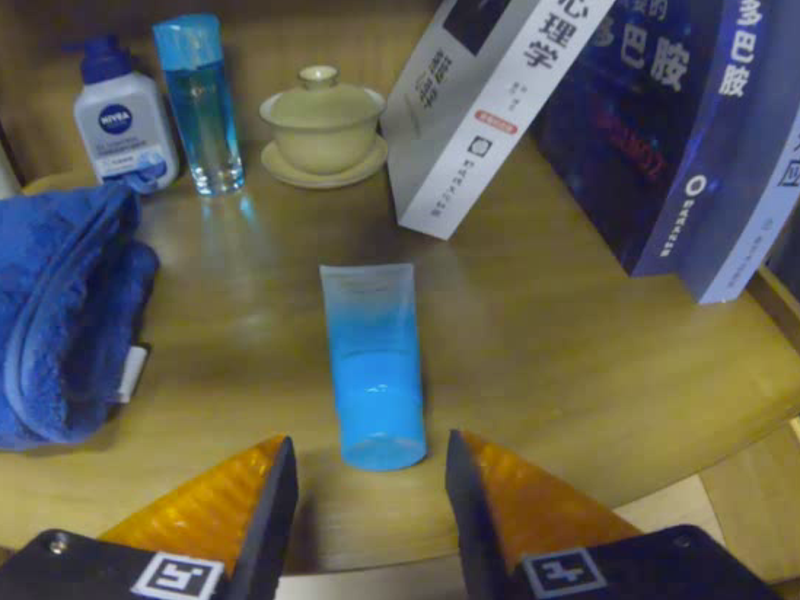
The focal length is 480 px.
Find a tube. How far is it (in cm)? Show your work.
Pixel: (372, 361)
Edges: (331, 370), (420, 363)
Size in pixels = sqrt((420 - 331)^2 + (370 - 363)^2) = 89 px
Actual size ≈ 3.2 cm
Distance = focal length * actual size / size in pixels = 480 * 3.2 / 89 = 17.3 cm
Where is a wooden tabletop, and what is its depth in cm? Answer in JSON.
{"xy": [569, 347], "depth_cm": 21.5}
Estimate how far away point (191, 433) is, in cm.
18.4
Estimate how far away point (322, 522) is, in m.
0.155
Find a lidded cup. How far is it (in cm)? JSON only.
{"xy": [322, 121], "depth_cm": 27.9}
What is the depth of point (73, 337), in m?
0.162
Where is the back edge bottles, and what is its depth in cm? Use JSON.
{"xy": [126, 121], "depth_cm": 28.1}
